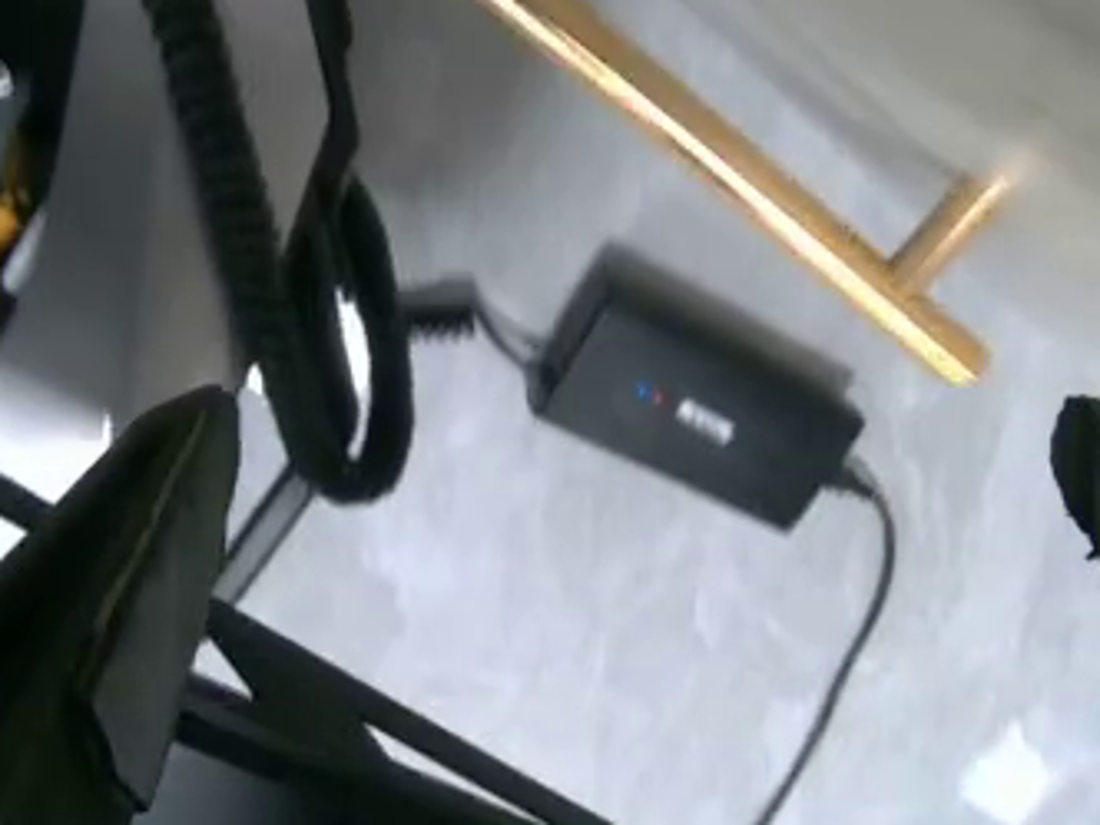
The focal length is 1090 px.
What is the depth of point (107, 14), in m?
0.390
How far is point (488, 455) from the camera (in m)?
0.828
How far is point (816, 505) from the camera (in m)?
0.875
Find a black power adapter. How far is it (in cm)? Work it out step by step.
Pixel: (664, 382)
Edges: (558, 322), (843, 464)
Size in the image = √((843 - 558)² + (464 - 322)²) = 318 px
Real size ≈ 24.7 cm
Distance from the camera = focal length · real size / size in the image = 1090 · 24.7 / 318 = 84.7 cm
